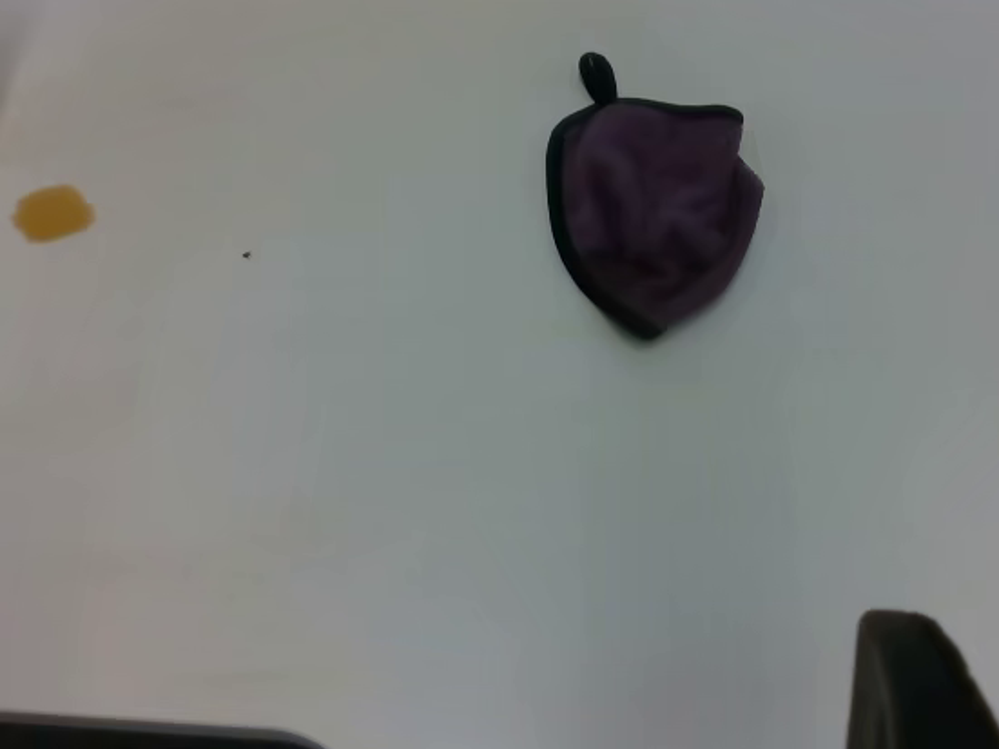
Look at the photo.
Prompt: Would you mind estimating how wide the rag located at (657, 214) is (metres)? Digits only.
Response: 0.123

Prompt: Next, the distance between the rag located at (657, 214) and the stain located at (53, 214). Use metres. Digits only.
Response: 0.320

Prompt: If I'm looking through this camera, how far away is the stain located at (53, 214) (metres)? Digits only.
Response: 0.589

